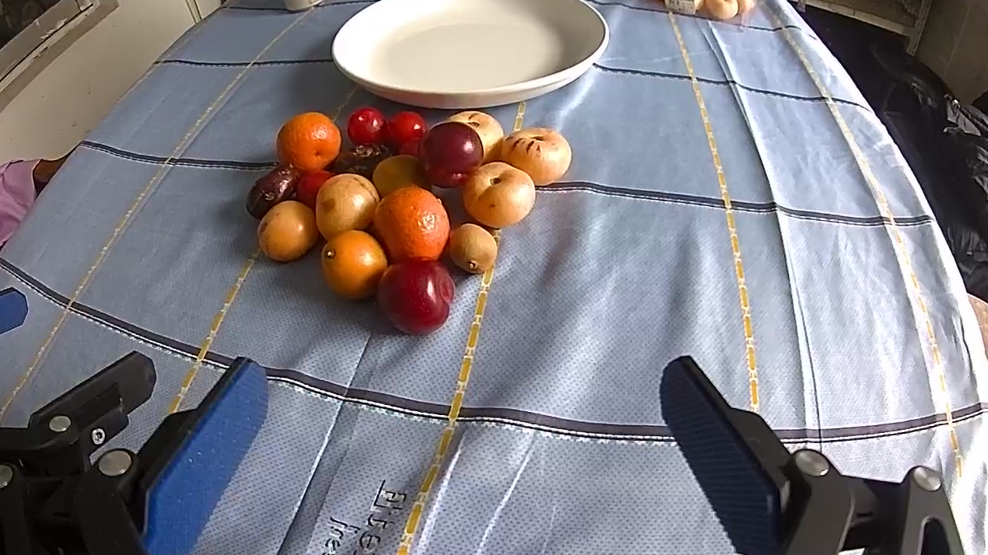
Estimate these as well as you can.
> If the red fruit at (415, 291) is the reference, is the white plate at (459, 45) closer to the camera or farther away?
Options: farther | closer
farther
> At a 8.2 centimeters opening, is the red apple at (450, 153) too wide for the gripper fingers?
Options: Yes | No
No
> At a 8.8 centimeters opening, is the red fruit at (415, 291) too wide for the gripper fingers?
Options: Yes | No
No
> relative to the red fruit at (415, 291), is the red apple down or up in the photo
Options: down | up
up
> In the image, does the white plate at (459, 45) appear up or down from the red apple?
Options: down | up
up
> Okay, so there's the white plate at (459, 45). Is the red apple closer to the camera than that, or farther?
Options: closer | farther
closer
